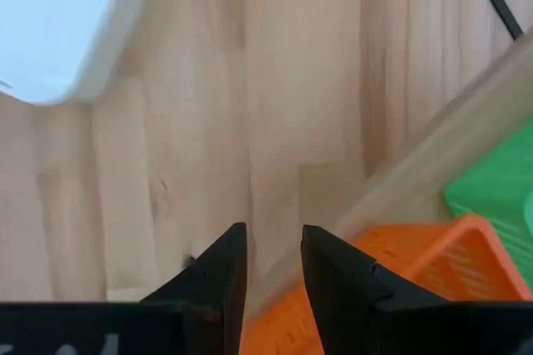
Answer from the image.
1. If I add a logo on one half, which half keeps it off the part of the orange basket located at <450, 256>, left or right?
left
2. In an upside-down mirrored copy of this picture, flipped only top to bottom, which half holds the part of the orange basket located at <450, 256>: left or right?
right
